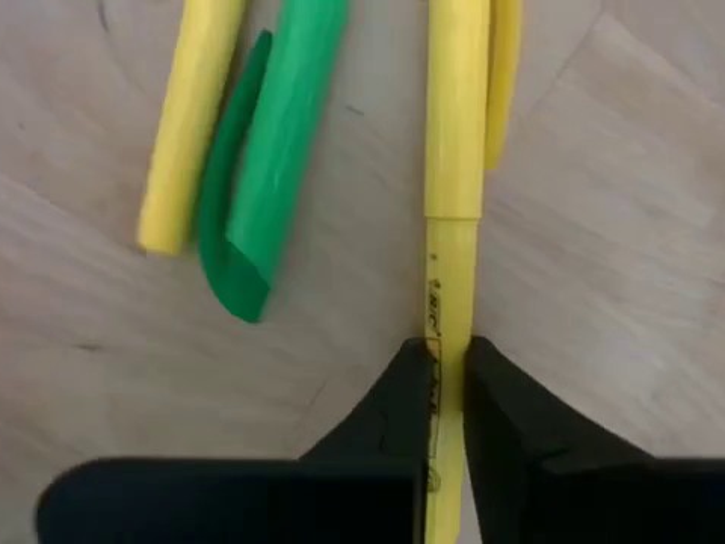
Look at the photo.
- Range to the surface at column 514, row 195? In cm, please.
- 7.6 centimeters
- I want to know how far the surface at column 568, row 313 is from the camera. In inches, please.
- 3.3 inches
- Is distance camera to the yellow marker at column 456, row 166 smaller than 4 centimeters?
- nope
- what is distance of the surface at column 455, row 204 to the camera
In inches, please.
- 2.9 inches
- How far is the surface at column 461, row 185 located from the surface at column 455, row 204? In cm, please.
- 0.3 centimeters
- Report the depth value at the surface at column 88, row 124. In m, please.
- 0.068 meters
